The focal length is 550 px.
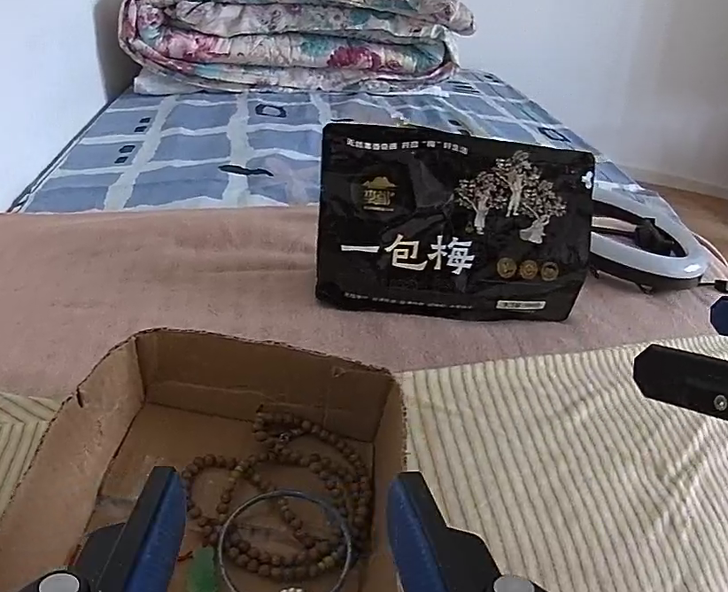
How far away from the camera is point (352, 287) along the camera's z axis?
1.491ft

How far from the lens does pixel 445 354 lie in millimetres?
427

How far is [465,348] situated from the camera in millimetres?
437

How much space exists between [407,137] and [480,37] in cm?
138.1

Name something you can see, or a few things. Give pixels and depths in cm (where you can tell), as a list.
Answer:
- striped cloth (573, 478): 33.3 cm
- brown bead strand (325, 469)
- dark bangle (287, 549)
- green pendant (203, 575): 24.2 cm
- black bag (453, 229): 44.8 cm

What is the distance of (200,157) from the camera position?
750mm

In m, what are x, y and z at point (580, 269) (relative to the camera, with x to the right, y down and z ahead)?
(0.191, -0.026, 0.455)

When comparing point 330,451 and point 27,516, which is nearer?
point 27,516

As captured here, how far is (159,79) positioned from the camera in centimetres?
102.6

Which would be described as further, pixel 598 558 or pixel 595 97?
pixel 595 97

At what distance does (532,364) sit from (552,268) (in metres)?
0.09

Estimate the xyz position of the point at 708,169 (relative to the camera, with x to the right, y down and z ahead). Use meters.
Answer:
(1.455, -0.549, 1.920)

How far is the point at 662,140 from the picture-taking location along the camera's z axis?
6.034ft

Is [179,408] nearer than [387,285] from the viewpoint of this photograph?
Yes

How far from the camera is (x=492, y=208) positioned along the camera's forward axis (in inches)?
17.48

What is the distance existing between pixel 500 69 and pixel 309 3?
0.84 meters

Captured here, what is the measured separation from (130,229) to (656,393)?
0.51 meters

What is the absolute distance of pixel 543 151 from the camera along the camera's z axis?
42.4 cm
